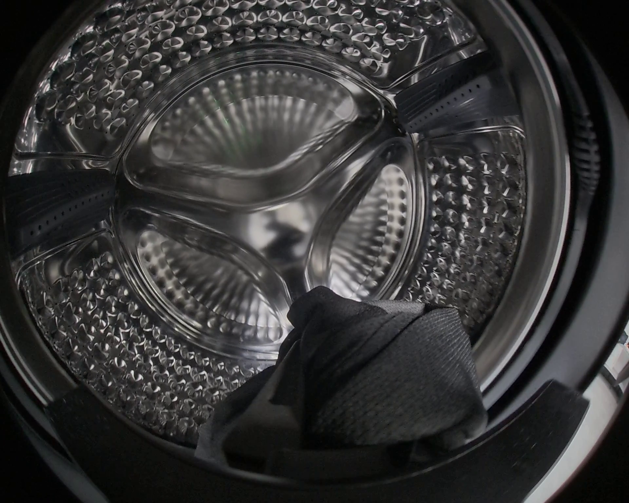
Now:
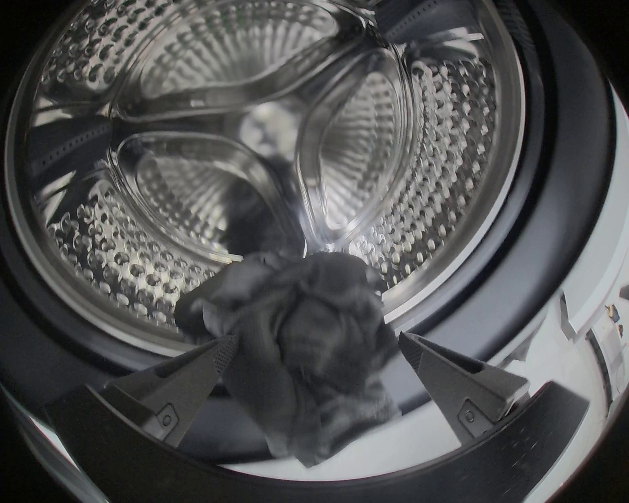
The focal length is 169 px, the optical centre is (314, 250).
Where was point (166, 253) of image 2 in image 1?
[161, 338]
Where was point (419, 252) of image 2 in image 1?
hidden
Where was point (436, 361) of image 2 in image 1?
on the gripper
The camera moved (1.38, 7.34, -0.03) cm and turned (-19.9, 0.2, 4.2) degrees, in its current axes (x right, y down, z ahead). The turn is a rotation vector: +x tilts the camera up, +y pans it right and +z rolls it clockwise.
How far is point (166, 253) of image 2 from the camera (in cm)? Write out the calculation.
In image 1: (161, 338)
Lens distortion: too large to triangulate
Estimated depth ≈ 21.6 cm
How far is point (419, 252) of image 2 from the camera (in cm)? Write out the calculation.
In image 1: hidden, so can't triangulate
Estimated depth ≈ 23.9 cm
